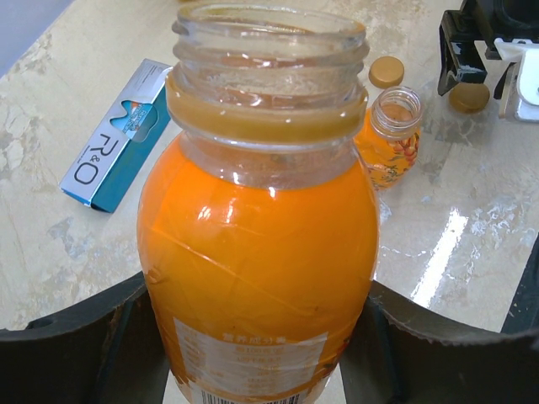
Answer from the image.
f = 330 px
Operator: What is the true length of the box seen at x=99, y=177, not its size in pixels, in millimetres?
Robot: I'd say 185 millimetres.
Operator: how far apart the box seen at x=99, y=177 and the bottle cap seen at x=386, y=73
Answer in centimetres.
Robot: Just about 34.7 centimetres.
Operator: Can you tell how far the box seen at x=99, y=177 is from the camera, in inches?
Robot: About 13.9 inches.
